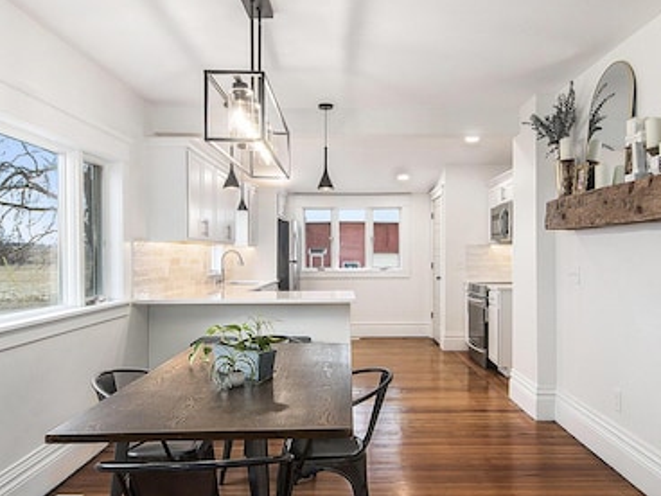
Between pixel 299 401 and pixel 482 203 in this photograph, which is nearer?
pixel 299 401

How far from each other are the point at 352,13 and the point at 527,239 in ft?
7.66

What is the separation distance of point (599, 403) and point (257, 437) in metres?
2.59

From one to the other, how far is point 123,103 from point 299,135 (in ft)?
4.48

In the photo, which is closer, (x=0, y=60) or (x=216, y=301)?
(x=0, y=60)

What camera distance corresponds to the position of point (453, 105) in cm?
427

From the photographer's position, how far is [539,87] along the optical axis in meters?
3.86

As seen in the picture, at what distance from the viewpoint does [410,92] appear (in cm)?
398

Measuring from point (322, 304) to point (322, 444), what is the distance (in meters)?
1.87

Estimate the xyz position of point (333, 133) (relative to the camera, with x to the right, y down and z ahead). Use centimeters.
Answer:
(3, -93, 446)

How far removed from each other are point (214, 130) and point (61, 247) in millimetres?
1859

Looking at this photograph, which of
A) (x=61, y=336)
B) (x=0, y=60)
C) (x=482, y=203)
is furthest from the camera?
(x=482, y=203)

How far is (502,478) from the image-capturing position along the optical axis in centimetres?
301

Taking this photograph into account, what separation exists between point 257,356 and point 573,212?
2.19m

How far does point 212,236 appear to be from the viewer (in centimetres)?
507

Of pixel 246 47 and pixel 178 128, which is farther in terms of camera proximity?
pixel 178 128

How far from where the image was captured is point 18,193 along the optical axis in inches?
117

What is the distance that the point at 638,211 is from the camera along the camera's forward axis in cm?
251

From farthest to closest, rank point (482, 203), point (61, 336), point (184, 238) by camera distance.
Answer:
point (482, 203) → point (184, 238) → point (61, 336)

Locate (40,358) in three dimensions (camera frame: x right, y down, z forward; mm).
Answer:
(-1500, 574, 2883)

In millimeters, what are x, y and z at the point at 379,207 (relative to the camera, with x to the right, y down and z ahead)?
(782, -630, 8543)

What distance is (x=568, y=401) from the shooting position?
3787 millimetres

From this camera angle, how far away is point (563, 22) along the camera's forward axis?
279cm
